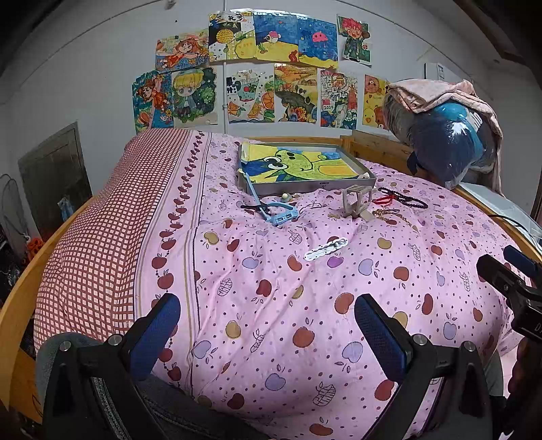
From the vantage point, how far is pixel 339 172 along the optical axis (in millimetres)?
569

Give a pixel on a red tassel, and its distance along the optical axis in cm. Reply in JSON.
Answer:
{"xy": [384, 200], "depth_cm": 35.8}

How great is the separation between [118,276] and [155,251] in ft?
0.223

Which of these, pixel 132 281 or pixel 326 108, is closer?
pixel 132 281

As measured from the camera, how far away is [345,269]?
0.652 feet

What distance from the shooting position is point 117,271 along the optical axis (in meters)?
0.216

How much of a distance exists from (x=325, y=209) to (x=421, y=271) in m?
0.186

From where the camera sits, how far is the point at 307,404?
13.1 centimetres

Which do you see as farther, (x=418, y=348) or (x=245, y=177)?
(x=245, y=177)

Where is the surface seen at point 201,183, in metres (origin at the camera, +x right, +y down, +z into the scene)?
(-0.143, -0.111, 0.423)

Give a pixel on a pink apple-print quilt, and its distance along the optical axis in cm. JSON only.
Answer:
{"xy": [271, 305], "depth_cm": 20.0}

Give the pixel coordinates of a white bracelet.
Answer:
[326, 249]

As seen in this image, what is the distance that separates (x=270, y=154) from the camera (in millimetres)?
624

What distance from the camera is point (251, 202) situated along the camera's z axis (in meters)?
0.420

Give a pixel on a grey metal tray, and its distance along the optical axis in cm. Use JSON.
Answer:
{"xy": [315, 185], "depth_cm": 47.0}

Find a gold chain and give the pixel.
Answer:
(393, 215)

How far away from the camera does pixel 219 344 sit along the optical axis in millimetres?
185

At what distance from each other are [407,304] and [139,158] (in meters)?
0.571

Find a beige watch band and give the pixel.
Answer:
(356, 201)

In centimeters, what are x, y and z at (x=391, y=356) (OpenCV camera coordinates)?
(5.0, 4.9, 6.3)

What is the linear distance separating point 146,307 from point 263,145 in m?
0.581

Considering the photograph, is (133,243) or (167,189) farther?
(167,189)

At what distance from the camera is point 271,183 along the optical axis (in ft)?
1.481
